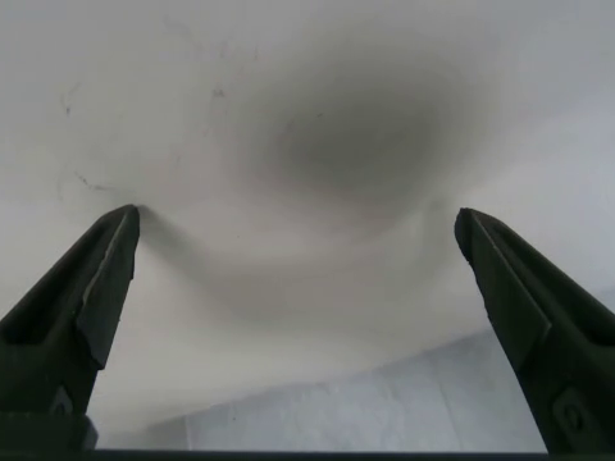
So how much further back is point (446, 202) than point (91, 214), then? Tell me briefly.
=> Around 0.056 m deeper.
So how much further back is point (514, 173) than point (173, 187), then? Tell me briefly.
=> Around 0.047 m deeper.
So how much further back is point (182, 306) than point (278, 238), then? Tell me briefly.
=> Around 0.035 m deeper.
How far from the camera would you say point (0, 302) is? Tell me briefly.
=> Around 0.159 m.
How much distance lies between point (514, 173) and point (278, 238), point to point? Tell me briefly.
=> Close to 0.099 m.
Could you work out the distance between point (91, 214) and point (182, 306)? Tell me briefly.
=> About 0.094 m apart.
